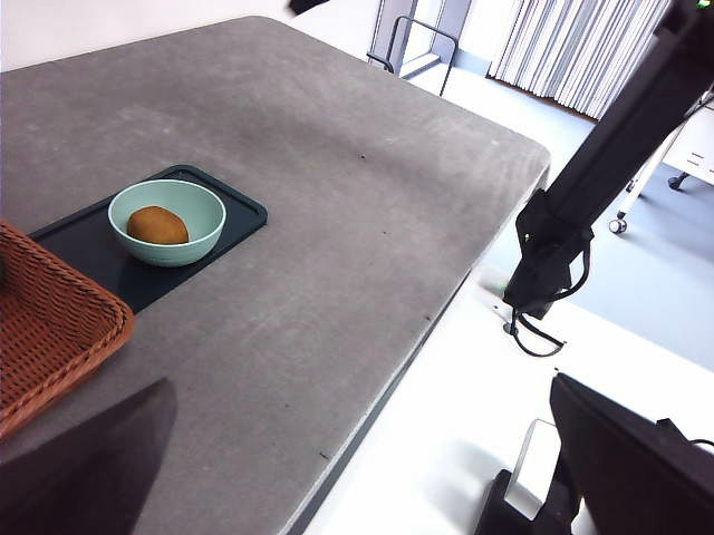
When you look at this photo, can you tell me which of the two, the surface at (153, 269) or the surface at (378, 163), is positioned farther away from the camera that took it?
the surface at (378, 163)
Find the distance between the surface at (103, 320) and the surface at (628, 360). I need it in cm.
about 58.2 cm
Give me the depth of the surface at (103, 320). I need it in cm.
about 45.1 cm
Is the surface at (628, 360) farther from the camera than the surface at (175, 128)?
nope
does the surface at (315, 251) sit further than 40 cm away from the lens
yep
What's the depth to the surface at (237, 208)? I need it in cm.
about 67.8 cm
